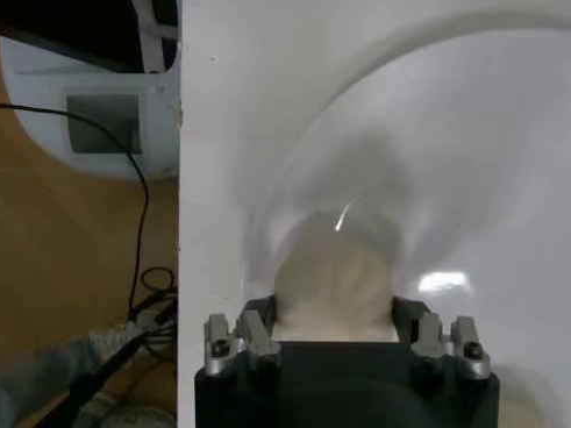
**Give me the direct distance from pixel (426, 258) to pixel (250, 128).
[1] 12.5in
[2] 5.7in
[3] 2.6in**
2

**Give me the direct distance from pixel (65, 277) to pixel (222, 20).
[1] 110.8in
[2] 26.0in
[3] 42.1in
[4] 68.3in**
3

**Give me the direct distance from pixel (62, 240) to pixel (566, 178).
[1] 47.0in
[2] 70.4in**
1

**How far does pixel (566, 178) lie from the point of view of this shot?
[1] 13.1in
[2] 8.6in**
2

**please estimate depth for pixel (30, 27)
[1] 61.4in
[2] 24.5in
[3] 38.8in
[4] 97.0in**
2

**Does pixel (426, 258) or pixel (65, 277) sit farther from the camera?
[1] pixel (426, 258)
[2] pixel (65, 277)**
2

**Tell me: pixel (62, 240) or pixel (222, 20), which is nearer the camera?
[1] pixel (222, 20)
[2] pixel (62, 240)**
1

